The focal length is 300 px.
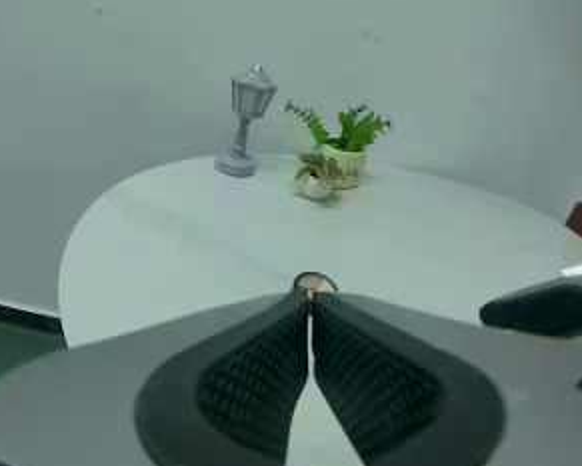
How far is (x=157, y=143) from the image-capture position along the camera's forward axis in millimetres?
628

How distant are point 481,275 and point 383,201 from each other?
0.24m

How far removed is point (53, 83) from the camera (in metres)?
0.50

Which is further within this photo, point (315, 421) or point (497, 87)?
point (497, 87)

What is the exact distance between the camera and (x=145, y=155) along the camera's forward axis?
0.64 m

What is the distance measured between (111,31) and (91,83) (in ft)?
0.39

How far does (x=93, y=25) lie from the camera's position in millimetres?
450

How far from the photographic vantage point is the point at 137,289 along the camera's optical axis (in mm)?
284

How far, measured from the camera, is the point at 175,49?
517mm

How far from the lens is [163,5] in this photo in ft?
1.51

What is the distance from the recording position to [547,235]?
0.68 metres

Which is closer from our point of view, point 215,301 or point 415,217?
point 215,301

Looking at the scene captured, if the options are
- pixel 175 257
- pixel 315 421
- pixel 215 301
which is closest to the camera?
pixel 315 421

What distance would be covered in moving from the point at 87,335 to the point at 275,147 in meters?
0.57

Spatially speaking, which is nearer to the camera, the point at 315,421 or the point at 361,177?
the point at 315,421

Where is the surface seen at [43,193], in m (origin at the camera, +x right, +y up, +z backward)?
(-0.603, 0.061, -0.632)

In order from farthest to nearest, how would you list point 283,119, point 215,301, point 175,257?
point 283,119, point 175,257, point 215,301

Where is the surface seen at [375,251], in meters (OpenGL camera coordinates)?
(0.123, -0.029, -0.447)

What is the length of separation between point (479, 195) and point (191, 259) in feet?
2.75

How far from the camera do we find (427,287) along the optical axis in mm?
401

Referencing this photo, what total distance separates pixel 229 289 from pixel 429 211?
1.571 ft

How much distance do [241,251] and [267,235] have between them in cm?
5.2

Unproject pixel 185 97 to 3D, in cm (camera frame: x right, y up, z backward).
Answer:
(-23.2, 27.9, -58.1)
